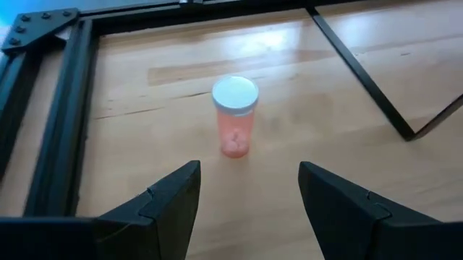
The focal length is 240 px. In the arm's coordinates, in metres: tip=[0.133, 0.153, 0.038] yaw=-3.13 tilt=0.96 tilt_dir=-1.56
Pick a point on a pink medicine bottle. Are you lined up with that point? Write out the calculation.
Pink medicine bottle: pixel (235, 116)
Going straight down, the gripper lands at: (248, 207)
Gap right in the image ≈ -0.009 m
Gap up in the image ≈ 0.033 m
Image right, in the arm's axes = (cos(yaw), sin(yaw)) = (cos(-3.13), sin(-3.13)) = (-1.000, -0.012)
Image up, in the arm's axes = (-sin(yaw), cos(yaw)) = (0.012, -1.000)
Move = gap right × image right + gap up × image up = -0.009 × (-1.000, -0.012) + 0.033 × (0.012, -1.000) = (0.009, -0.033) m
Target = tip + move = (0.133, 0.153) + (0.009, -0.033) = (0.142, 0.120) m
Length of the move = √(0.009² + (-0.033)²) = 0.034 m
Lined up (within 0.02 m)? 0.034 ≥ 0.02, so no
